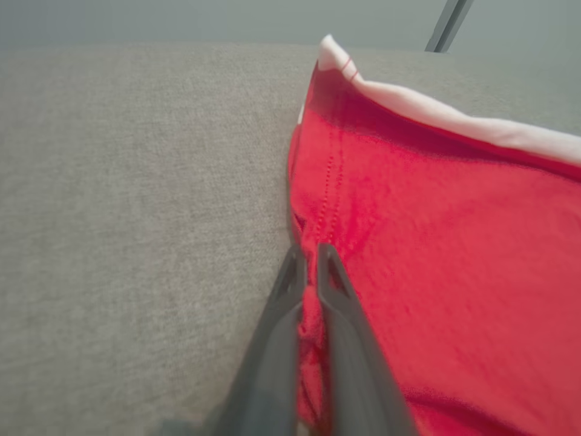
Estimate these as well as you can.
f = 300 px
(1) Pixel (x=87, y=190) is how far from the camera?
Solution: 10.9 centimetres
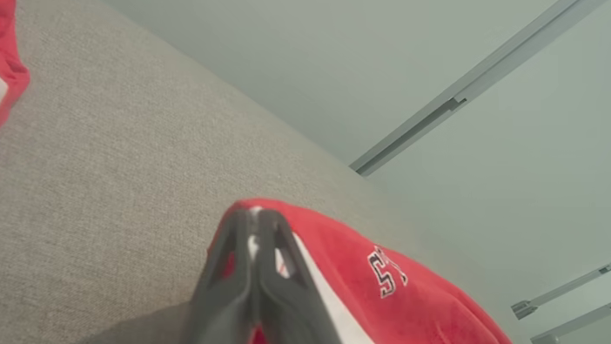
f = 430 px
(2) Pixel (x=576, y=268) is how far from the camera?
Solution: 126.0 centimetres
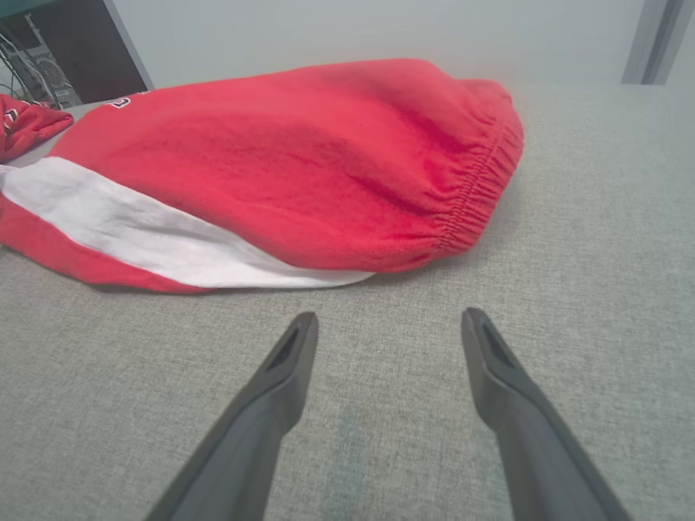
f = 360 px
(3) Pixel (x=521, y=35) is how far from the camera?
Solution: 52.8 centimetres
